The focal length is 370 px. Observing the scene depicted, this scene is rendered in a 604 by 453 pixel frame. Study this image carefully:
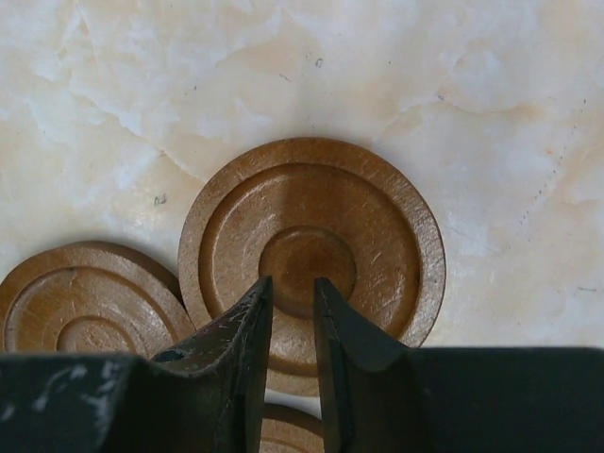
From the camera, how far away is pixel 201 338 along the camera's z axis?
3.27 inches

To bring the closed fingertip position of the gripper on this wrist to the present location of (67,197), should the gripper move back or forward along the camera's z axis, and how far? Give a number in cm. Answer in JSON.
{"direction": "forward", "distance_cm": 1.8}

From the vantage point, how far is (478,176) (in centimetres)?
14.6

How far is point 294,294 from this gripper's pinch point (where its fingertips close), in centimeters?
1.0

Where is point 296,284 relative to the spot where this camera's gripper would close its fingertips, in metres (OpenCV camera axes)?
(0.002, 0.003, 0.007)

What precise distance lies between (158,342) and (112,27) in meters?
0.136

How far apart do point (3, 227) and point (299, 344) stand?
151mm

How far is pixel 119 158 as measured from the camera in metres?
0.161

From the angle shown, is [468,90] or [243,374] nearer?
[243,374]

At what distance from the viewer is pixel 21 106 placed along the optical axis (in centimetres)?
16.2

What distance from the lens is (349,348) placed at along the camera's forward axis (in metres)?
0.075

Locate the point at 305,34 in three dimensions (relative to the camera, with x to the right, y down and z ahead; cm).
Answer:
(0.1, -7.6, 14.3)

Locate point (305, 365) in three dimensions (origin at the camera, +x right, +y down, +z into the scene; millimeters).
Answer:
(1, 59, 159)

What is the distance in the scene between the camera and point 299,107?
0.149 m

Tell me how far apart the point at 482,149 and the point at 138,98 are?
14.3 centimetres

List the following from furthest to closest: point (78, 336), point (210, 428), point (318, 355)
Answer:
1. point (78, 336)
2. point (318, 355)
3. point (210, 428)

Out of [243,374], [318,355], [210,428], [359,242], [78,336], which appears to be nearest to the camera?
[210,428]

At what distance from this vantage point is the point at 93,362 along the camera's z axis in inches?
1.27

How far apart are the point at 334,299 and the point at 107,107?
0.419 feet

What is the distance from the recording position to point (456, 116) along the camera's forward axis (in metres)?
0.143

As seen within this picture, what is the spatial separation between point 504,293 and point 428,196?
5.2 centimetres

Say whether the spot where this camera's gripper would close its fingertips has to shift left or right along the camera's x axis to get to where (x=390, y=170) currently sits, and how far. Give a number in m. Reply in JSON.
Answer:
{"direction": "right", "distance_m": 0.037}

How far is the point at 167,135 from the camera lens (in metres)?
0.157

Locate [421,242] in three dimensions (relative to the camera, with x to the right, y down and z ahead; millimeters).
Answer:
(46, 5, 142)

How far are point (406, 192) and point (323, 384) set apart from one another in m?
0.075

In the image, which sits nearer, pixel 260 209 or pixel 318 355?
pixel 318 355
